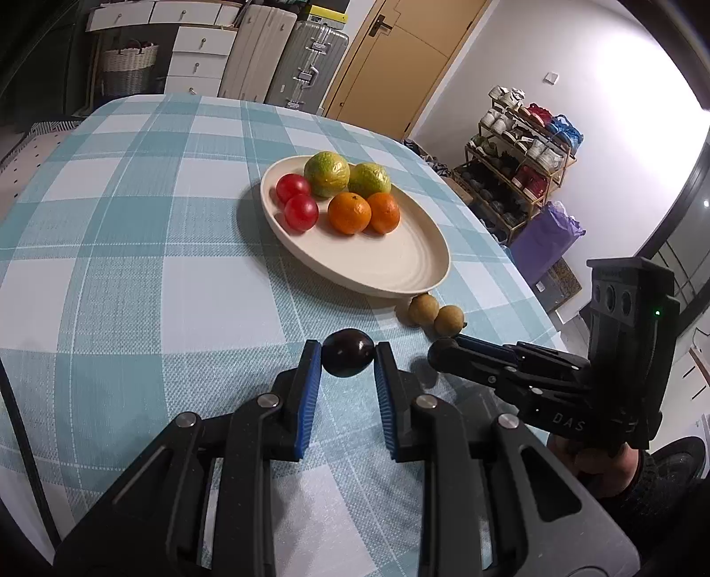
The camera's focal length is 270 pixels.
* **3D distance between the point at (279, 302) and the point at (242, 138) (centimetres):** 26.2
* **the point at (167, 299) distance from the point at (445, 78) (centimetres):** 278.2
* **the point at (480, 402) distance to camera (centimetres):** 19.2
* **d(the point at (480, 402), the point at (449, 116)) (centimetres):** 253.1
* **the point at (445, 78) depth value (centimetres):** 192.8
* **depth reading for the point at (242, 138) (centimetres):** 31.3
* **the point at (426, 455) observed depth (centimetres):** 6.4
